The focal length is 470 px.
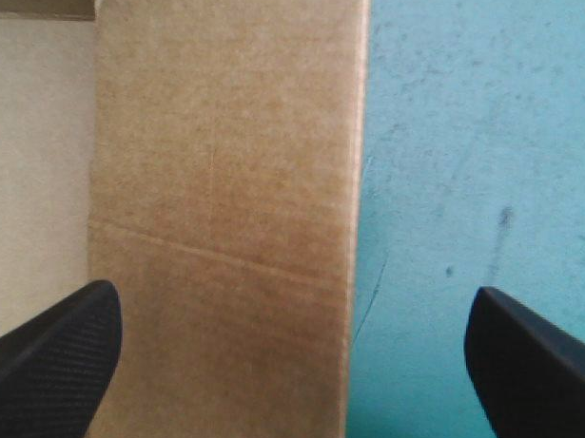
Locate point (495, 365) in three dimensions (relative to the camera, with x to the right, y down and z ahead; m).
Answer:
(0.046, 0.033, 0.110)

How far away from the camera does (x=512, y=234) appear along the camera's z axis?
0.765 feet

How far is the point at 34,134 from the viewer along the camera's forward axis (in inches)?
8.75

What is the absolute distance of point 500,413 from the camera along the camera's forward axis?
0.355ft

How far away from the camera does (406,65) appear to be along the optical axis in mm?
225

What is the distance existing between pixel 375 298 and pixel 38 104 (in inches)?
7.35

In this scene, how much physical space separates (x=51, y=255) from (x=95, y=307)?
14.0cm

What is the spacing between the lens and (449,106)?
0.227 meters

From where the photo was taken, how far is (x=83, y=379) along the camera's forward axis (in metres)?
0.105

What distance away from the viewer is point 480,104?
22.7cm

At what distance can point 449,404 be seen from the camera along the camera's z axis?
241mm

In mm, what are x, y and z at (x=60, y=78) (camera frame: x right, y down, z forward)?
(-109, -66, 219)

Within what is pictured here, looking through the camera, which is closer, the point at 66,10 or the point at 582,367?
the point at 582,367

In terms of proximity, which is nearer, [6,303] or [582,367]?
[582,367]

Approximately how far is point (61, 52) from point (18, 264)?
0.103 meters

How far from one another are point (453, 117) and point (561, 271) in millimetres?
93

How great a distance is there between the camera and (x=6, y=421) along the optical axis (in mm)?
78

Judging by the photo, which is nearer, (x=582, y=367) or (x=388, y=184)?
(x=582, y=367)

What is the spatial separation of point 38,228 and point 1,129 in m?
0.050

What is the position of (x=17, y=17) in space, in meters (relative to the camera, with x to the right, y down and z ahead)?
(-0.128, -0.094, 0.215)

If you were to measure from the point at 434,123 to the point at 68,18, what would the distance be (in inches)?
7.06
